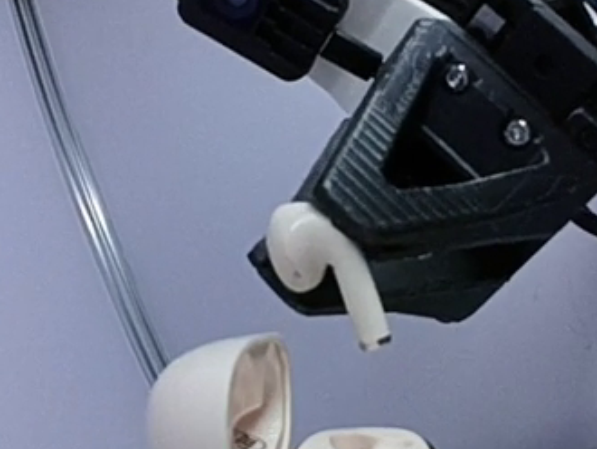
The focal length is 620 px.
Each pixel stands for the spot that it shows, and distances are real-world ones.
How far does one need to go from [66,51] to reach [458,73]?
0.890 meters

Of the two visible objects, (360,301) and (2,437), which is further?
(2,437)

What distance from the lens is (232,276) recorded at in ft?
2.719

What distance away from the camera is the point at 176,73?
82.7 cm

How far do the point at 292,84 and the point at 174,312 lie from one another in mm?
364

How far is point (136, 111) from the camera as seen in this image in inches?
33.91

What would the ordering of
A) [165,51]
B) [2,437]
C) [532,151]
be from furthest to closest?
[165,51], [2,437], [532,151]

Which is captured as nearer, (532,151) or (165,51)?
(532,151)

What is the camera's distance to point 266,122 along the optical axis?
0.782 m

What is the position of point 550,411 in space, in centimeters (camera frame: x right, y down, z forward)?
(30.3, 22.7, 67.9)

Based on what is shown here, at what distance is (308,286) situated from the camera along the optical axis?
116mm

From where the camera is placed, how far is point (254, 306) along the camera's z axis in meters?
0.820

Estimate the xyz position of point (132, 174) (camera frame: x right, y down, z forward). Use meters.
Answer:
(-0.241, -0.073, 0.876)

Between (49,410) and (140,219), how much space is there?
0.303 m

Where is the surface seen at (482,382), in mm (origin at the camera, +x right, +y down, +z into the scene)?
(221, 192, 709)

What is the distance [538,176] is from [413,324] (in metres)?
0.618

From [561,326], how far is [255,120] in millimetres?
456

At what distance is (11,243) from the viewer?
0.761 metres

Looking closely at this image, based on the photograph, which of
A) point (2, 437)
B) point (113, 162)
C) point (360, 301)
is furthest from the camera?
point (113, 162)

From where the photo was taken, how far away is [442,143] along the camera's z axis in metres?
0.154

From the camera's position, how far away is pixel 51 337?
0.758 meters

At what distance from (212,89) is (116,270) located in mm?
303
